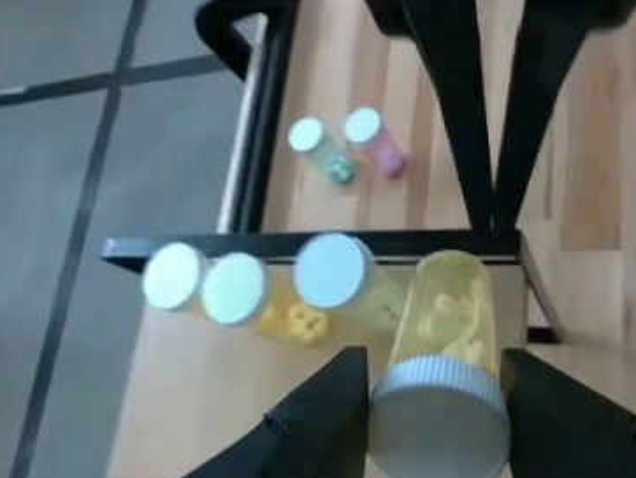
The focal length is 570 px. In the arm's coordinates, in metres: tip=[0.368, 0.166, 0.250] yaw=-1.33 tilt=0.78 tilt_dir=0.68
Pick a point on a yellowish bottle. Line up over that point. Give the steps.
Yellowish bottle: pixel (436, 405)
Going straight down, the gripper lands at: (444, 375)
Gap right in the image ≈ 0.004 m
Gap up in the image ≈ -0.007 m
Image right, in the arm's axes = (cos(yaw), sin(yaw)) = (cos(-1.33), sin(-1.33)) = (0.238, -0.971)
Image up, in the arm's axes = (-sin(yaw), cos(yaw)) = (0.971, 0.238)
Move = gap right × image right + gap up × image up = 0.004 × (0.238, -0.971) + (-0.007) × (0.971, 0.238) = (-0.006, -0.006) m
Target = tip + move = (0.368, 0.166) + (-0.006, -0.006) = (0.362, 0.160) m
Length of the move = √((-0.006)² + (-0.006)²) = 0.008 m
Lined up before the move (within 0.02 m)? 0.008 < 0.02, so yes
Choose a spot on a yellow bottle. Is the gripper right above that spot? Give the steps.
Yellow bottle: pixel (343, 283)
Going straight down, the gripper lands at: (444, 375)
Gap right in the image ≈ -0.050 m
Gap up in the image ≈ 0.042 m
Image right, in the arm's axes = (cos(yaw), sin(yaw)) = (cos(-1.33), sin(-1.33)) = (0.238, -0.971)
Image up, in the arm's axes = (-sin(yaw), cos(yaw)) = (0.971, 0.238)
Move = gap right × image right + gap up × image up = -0.050 × (0.238, -0.971) + 0.042 × (0.971, 0.238) = (0.029, 0.059) m
Target = tip + move = (0.368, 0.166) + (0.029, 0.059) = (0.397, 0.225) m
Length of the move = √(0.029² + 0.059²) = 0.066 m
Lined up (within 0.02 m)? 0.066 ≥ 0.02, so no
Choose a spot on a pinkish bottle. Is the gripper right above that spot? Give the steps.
Pinkish bottle: pixel (366, 132)
Going straight down, the gripper lands at: (444, 375)
Gap right in the image ≈ -0.110 m
Gap up in the image ≈ 0.201 m
Image right, in the arm's axes = (cos(yaw), sin(yaw)) = (cos(-1.33), sin(-1.33)) = (0.238, -0.971)
Image up, in the arm's axes = (-sin(yaw), cos(yaw)) = (0.971, 0.238)
Move = gap right × image right + gap up × image up = -0.110 × (0.238, -0.971) + 0.201 × (0.971, 0.238) = (0.169, 0.155) m
Target = tip + move = (0.368, 0.166) + (0.169, 0.155) = (0.537, 0.321) m
Length of the move = √(0.169² + 0.155²) = 0.229 m
Lined up (within 0.02 m)? 0.229 ≥ 0.02, so no
